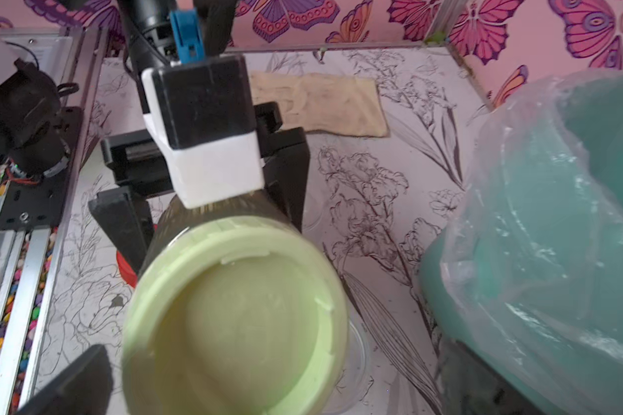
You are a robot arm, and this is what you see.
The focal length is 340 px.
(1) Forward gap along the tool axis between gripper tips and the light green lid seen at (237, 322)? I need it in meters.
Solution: 0.017
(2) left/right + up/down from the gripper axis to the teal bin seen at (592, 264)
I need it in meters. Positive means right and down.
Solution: [0.185, 0.044]
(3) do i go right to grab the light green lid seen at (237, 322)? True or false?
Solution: False.
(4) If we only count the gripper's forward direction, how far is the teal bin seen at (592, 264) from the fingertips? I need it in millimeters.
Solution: 92
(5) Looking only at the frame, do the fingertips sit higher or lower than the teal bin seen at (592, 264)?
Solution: Lower.
